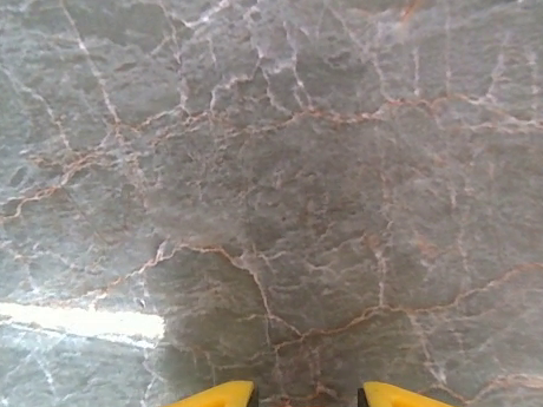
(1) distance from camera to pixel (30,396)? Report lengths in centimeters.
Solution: about 10 cm
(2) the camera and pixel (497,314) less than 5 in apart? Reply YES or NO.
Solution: YES
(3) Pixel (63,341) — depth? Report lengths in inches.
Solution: about 4 in
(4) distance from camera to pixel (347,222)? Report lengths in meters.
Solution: about 0.09 m
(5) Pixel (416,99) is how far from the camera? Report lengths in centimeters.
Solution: about 8 cm
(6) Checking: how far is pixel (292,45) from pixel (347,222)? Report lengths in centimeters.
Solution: about 3 cm
